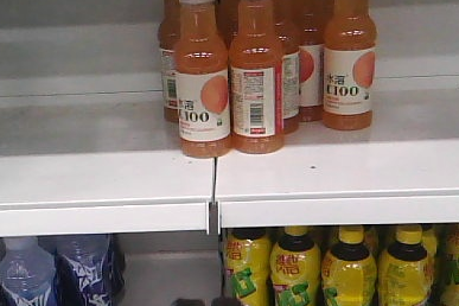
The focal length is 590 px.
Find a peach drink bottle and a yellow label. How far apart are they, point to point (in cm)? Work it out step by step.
Peach drink bottle: pixel (257, 48), depth ≈ 65.8 cm
Yellow label: pixel (346, 279), depth ≈ 72.2 cm
Gap in the image plane ≈ 29.2 cm
Depth gap = 72.2 - 65.8 = 6.4 cm
Distance = sqrt(gap in the image plane^2 + depth gap^2) = sqrt(29.2^2 + 6.4^2) = 29.9 cm
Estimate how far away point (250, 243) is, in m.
0.774
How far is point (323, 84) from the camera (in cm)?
76.5
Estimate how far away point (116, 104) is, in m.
0.903
